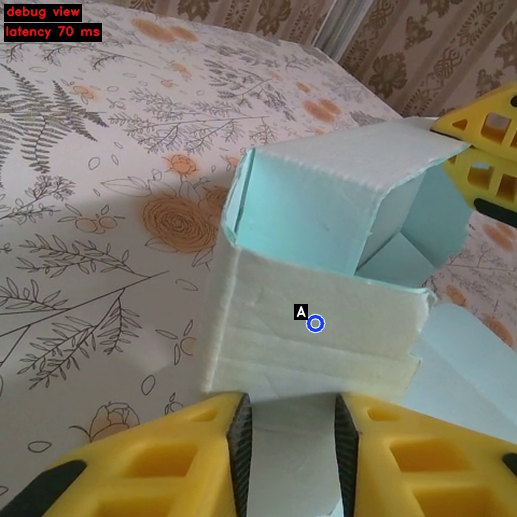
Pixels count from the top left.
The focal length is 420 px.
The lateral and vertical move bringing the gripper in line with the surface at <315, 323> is 0.4 cm right and 2.7 cm up.
